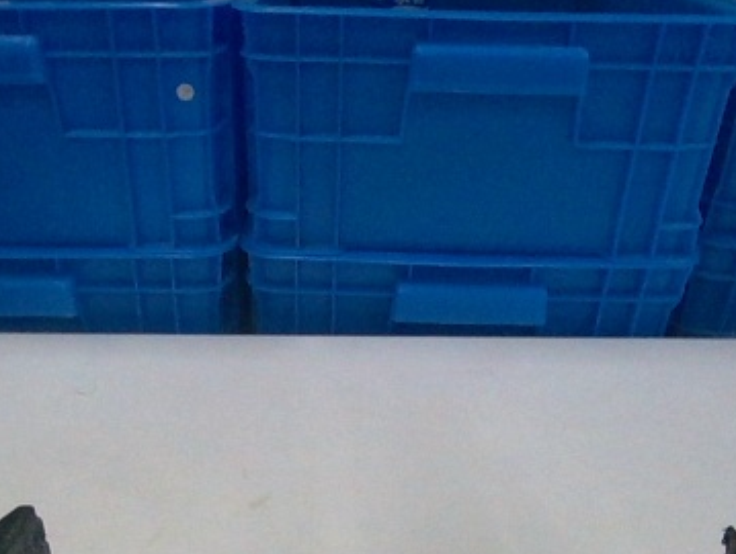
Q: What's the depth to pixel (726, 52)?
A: 52.2 cm, roughly.
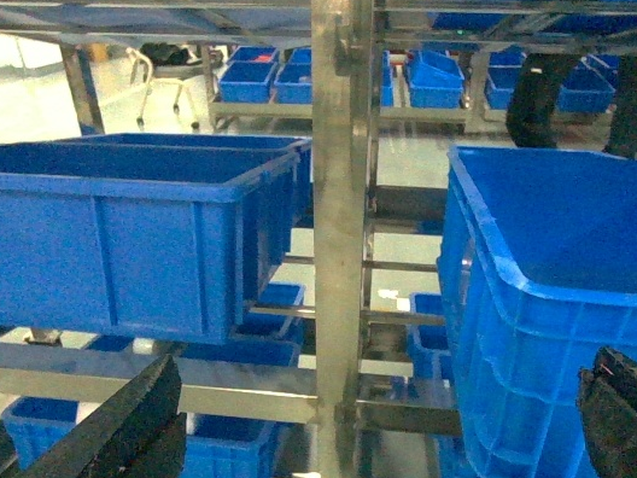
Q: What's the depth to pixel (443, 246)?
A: 66.0 cm, roughly.
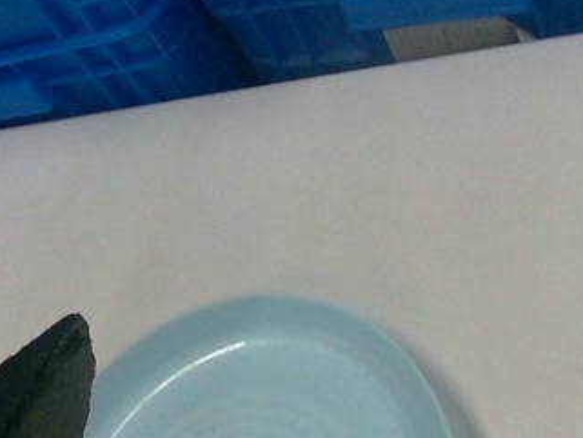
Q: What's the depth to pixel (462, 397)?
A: 27.6 cm, roughly.
